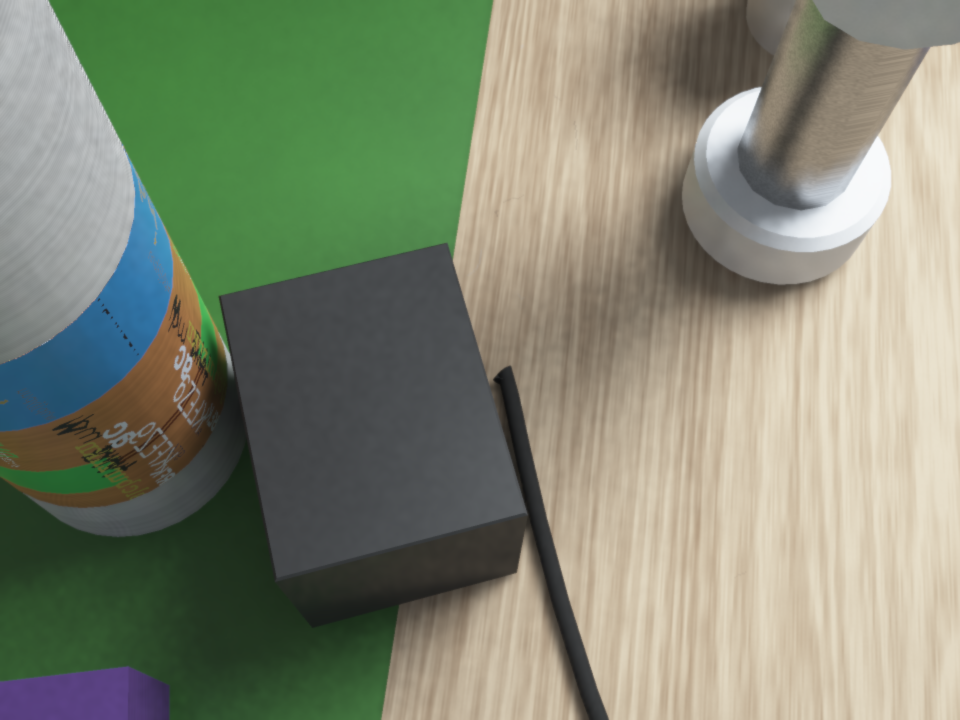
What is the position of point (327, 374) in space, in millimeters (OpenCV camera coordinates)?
(-47, 4, 337)

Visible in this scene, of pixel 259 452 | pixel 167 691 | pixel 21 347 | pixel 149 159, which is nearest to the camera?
pixel 21 347

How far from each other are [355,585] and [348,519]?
0.04 metres

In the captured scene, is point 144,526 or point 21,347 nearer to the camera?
point 21,347

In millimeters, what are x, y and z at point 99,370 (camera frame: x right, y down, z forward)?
(-100, 3, 287)

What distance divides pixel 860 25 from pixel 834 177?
0.09 meters

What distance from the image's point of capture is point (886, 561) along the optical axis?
0.40 meters

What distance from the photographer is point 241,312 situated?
1.131 feet

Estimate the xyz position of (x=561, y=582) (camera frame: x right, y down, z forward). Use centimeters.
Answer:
(2.9, 7.9, 38.9)

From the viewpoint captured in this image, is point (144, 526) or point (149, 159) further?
point (149, 159)

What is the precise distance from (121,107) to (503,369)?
20.7 cm

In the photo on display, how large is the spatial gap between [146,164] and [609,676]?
0.28m

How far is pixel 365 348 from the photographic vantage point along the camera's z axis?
0.34 m

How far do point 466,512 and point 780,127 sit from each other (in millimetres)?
177

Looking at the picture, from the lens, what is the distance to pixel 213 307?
1.434ft

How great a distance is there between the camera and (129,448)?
332 mm

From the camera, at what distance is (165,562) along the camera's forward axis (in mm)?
397

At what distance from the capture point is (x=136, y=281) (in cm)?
28.3

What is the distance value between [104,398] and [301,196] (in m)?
0.18

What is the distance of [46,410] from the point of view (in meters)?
0.29

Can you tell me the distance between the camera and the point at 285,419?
13.03 inches

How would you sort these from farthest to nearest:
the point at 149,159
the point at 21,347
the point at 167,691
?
the point at 149,159 > the point at 167,691 > the point at 21,347

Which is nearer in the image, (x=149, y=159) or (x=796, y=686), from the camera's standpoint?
(x=796, y=686)
